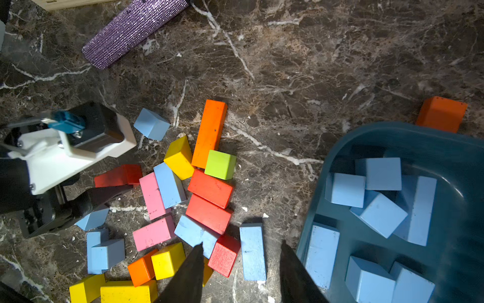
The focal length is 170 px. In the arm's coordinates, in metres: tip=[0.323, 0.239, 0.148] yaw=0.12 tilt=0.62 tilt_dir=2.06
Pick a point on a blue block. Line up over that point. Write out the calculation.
Blue block: at (382, 169)
Spot straight below the gripper: (265, 209)
Error right in the picture ≈ 0.118 m
Error up in the picture ≈ 0.047 m
Picture right, in the arm's axes = (cos(yaw), sin(yaw)) = (cos(0.12), sin(0.12)) = (0.993, 0.120)
Picture up, in the arm's axes = (-sin(yaw), cos(yaw)) = (-0.120, 0.993)
Move = error right · picture right + error up · picture up = 0.118 · (0.993, 0.120) + 0.047 · (-0.120, 0.993) = (0.112, 0.061) m
Target = tip + move = (0.323, 0.239) + (0.112, 0.061) = (0.435, 0.300) m
Distance to move = √(0.112² + 0.061²) = 0.128 m
Lined up to begin with (within 0.02 m)? 0.128 ≥ 0.02, so no
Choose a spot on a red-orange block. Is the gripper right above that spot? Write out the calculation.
Red-orange block: at (140, 268)
Spot straight below the gripper: (265, 209)
Error right in the picture ≈ -0.167 m
Error up in the picture ≈ -0.078 m
Picture right, in the arm's axes = (cos(yaw), sin(yaw)) = (cos(0.12), sin(0.12)) = (0.993, 0.120)
Picture up, in the arm's axes = (-sin(yaw), cos(yaw)) = (-0.120, 0.993)
Move = error right · picture right + error up · picture up = -0.167 · (0.993, 0.120) + (-0.078) · (-0.120, 0.993) = (-0.156, -0.097) m
Target = tip + move = (0.323, 0.239) + (-0.156, -0.097) = (0.167, 0.142) m
Distance to move = √((-0.156)² + (-0.097)²) = 0.184 m
Lined up (within 0.02 m)? 0.184 ≥ 0.02, so no
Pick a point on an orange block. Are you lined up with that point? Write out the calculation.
Orange block: at (215, 107)
Spot straight below the gripper: (265, 209)
Error right in the picture ≈ -0.065 m
Error up in the picture ≈ 0.127 m
Picture right, in the arm's axes = (cos(yaw), sin(yaw)) = (cos(0.12), sin(0.12)) = (0.993, 0.120)
Picture up, in the arm's axes = (-sin(yaw), cos(yaw)) = (-0.120, 0.993)
Move = error right · picture right + error up · picture up = -0.065 · (0.993, 0.120) + 0.127 · (-0.120, 0.993) = (-0.080, 0.118) m
Target = tip + move = (0.323, 0.239) + (-0.080, 0.118) = (0.243, 0.357) m
Distance to move = √((-0.080)² + 0.118²) = 0.143 m
Lined up (within 0.02 m)? 0.143 ≥ 0.02, so no
